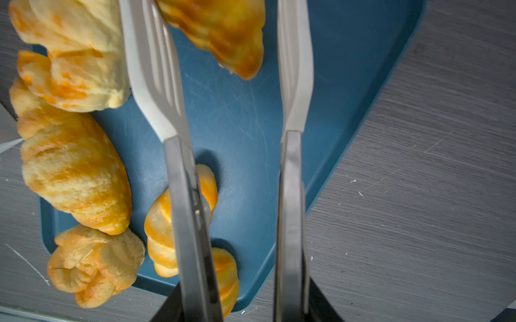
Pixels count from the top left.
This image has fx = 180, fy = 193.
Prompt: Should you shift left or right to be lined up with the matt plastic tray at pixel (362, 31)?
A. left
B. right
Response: B.

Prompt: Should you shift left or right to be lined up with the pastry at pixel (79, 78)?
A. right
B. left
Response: B.

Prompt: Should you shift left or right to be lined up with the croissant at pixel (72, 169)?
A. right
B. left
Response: B.

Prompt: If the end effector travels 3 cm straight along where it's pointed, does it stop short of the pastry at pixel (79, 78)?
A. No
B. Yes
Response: B.

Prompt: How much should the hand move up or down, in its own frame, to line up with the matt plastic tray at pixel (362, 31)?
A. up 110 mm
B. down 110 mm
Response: A.

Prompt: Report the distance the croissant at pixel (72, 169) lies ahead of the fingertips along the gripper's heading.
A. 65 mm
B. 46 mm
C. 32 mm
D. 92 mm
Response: A.

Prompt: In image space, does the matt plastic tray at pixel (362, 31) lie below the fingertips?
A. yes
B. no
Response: B.

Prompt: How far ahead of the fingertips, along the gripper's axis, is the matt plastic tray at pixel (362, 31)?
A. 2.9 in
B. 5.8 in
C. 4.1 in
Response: C.

